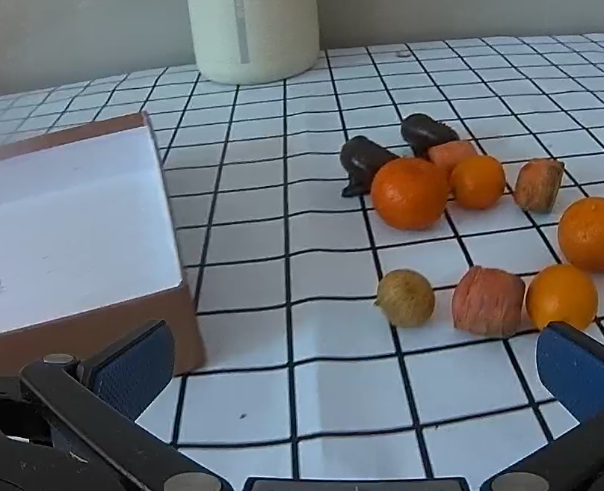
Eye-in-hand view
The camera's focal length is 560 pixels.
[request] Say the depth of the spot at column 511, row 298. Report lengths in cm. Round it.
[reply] 22 centimeters
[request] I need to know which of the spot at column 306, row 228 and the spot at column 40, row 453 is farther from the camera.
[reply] the spot at column 306, row 228
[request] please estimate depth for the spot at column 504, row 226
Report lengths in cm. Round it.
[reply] 30 centimeters
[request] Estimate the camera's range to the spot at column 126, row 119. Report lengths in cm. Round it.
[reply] 38 centimeters
